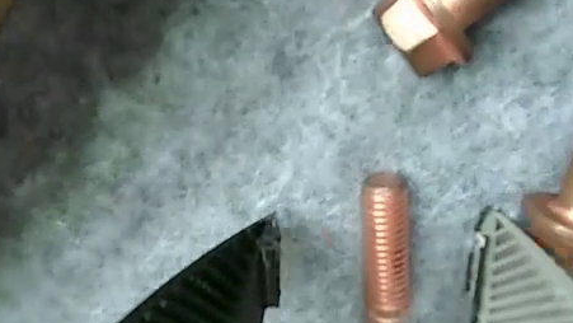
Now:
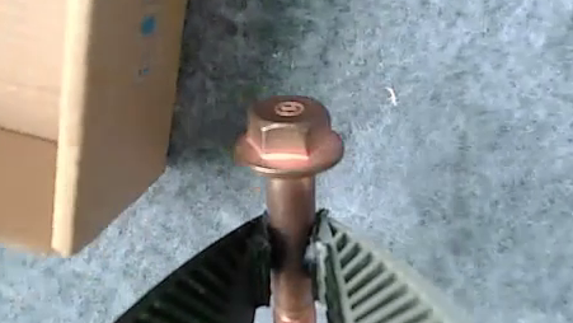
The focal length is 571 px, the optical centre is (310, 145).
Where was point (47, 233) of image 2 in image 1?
out of view
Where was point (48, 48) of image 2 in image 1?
out of view
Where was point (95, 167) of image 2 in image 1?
out of view
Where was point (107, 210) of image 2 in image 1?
out of view
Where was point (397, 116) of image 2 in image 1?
out of view
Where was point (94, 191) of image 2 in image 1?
out of view
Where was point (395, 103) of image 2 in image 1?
hidden
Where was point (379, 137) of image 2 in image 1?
out of view
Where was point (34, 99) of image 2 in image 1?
out of view
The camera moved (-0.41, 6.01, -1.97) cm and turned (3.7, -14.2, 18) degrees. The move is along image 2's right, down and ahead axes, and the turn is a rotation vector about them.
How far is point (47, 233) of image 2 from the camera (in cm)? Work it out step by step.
Match in image 1: out of view, so can't triangulate
Depth ≈ 12.6 cm
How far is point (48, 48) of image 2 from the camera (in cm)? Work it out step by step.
Match in image 1: out of view, so can't triangulate
Depth ≈ 16.0 cm
